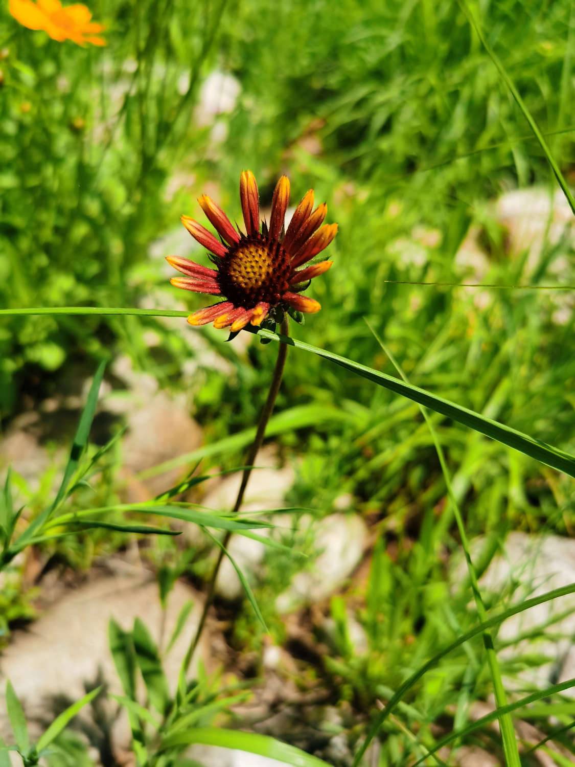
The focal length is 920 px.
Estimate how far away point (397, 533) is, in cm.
51.8
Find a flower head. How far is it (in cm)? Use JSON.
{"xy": [256, 259], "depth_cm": 30.4}
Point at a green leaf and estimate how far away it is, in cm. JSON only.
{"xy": [173, 514], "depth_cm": 29.7}
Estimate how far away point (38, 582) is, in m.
0.468
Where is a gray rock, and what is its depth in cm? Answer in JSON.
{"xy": [329, 561], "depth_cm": 50.0}
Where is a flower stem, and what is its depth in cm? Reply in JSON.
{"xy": [245, 478], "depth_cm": 32.0}
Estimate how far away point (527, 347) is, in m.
0.552
